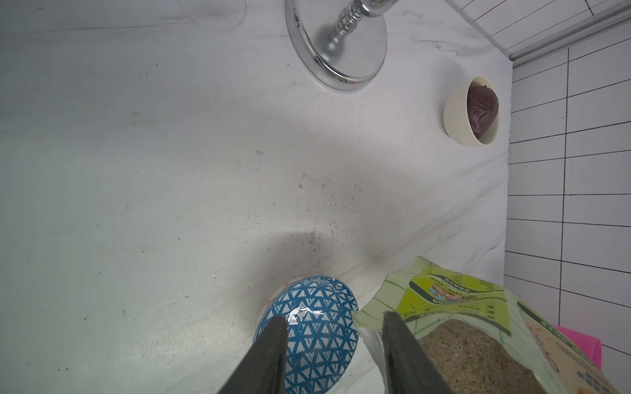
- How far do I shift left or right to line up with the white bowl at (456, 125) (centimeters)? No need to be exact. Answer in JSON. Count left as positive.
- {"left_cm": -22}
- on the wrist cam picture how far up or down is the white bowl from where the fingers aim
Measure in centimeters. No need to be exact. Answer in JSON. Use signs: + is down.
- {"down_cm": -2}
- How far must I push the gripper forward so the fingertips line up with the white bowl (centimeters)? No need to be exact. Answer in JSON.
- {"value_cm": 32}
